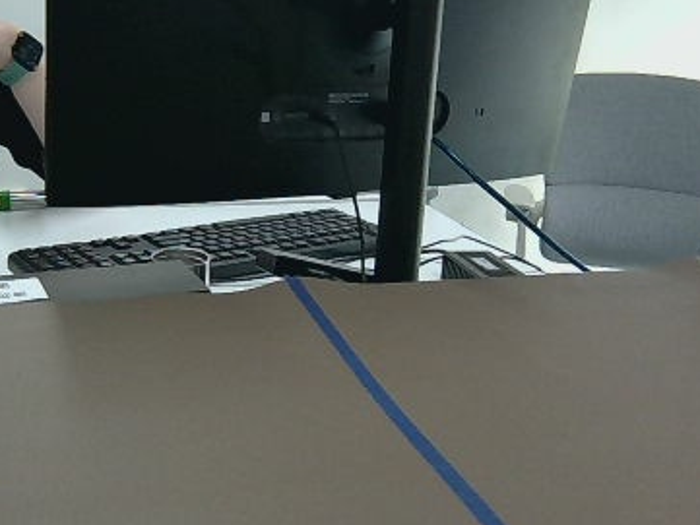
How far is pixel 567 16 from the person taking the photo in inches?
34.09

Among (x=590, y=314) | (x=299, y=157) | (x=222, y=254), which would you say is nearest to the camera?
(x=590, y=314)

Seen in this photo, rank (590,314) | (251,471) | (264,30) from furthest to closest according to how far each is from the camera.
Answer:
(264,30) > (590,314) > (251,471)

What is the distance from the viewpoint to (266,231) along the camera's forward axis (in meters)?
1.042

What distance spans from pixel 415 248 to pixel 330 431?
313 millimetres

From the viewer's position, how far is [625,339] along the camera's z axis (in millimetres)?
608

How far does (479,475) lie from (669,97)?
1.674 m

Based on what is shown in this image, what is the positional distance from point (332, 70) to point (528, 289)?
0.242 m

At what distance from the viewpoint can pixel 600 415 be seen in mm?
500

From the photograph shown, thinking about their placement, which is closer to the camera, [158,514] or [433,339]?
[158,514]

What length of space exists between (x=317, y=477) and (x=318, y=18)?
43.1 cm

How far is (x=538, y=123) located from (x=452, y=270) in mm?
171

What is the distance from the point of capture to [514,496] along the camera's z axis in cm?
41.6

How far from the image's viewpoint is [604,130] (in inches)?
77.77

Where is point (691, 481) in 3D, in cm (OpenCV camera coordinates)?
(16.2, 10.5, 44.6)

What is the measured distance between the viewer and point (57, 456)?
0.408 m

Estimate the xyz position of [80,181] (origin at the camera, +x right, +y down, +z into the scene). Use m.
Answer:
(-0.209, -0.063, 0.678)

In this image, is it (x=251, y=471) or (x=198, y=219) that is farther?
(x=198, y=219)

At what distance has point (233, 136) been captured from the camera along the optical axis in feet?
2.385

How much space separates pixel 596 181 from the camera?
6.561 ft

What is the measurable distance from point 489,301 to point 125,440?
31.3 centimetres

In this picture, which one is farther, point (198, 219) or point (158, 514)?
point (198, 219)

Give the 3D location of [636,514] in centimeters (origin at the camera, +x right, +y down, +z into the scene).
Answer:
(12.7, 11.2, 41.3)
